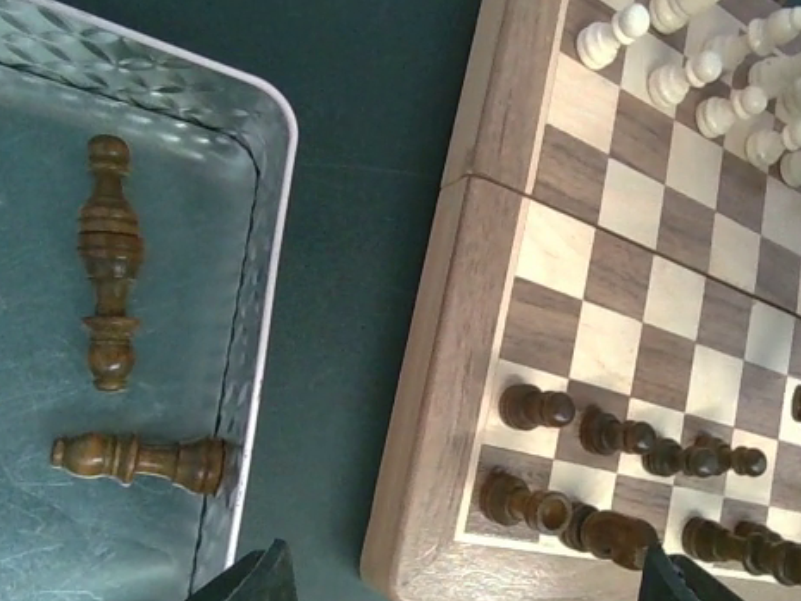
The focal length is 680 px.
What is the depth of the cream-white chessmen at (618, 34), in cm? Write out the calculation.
Physical span ≈ 2.8 cm
Opposite edges: (579, 54), (649, 19)
Apparent span = sqrt((649 - 579)^2 + (54 - 19)^2) = 78 px
Depth = focal length * physical span / apparent span = 680 * 2.8 / 78 = 24.4 cm
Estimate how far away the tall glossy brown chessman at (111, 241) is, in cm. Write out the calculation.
Physical span ≈ 6.8 cm
Opposite edges: (111, 136), (111, 390)
Apparent span = 390 - 136 = 254 px
Depth = focal length * physical span / apparent span = 680 * 6.8 / 254 = 18.2 cm
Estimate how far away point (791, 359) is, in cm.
31.0
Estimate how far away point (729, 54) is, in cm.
28.1
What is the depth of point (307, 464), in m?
0.223
